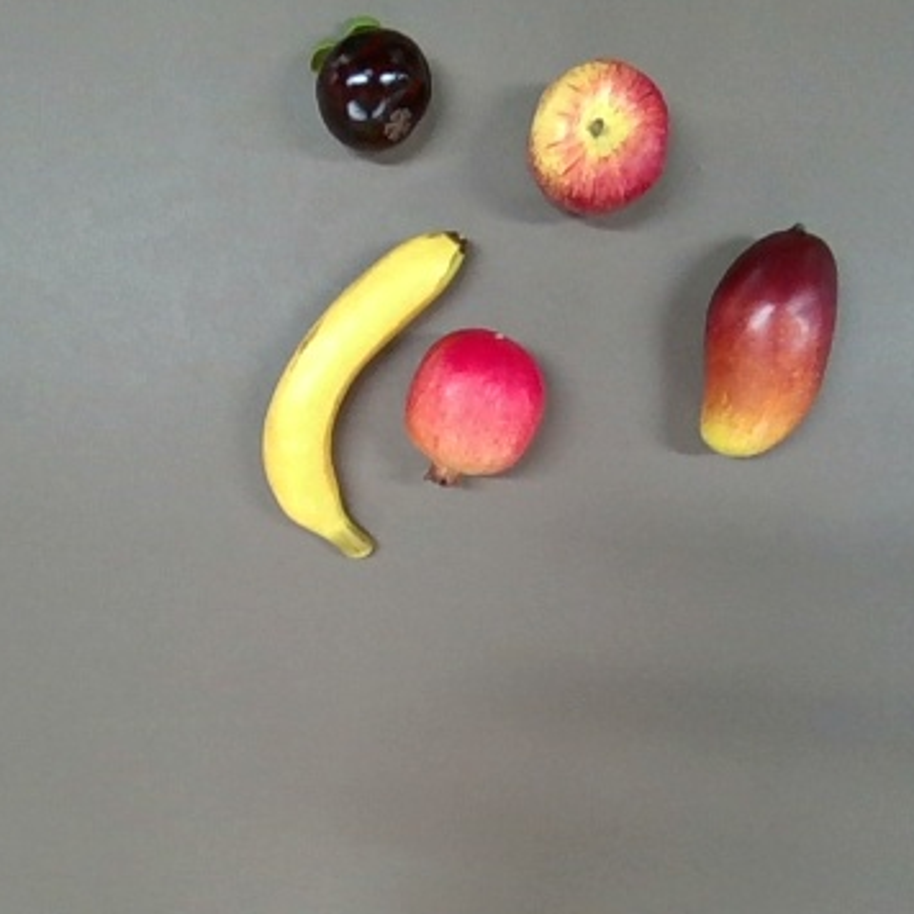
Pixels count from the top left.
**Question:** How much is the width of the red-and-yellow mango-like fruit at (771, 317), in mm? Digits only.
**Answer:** 65

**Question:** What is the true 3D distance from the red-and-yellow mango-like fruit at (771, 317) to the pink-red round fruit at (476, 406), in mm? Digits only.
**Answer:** 160

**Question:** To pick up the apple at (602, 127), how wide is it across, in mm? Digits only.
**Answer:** 69

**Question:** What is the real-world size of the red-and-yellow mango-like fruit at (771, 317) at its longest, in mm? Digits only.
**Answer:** 114

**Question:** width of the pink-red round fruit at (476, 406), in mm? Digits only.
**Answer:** 73

